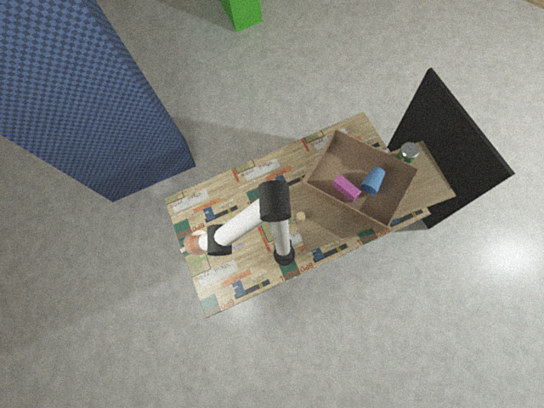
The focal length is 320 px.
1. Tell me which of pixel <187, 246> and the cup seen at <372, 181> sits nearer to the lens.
Pixel <187, 246> sits closer.
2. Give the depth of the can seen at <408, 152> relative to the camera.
About 135 cm from the camera.
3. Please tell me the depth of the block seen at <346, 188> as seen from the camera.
Estimated at 137 cm.
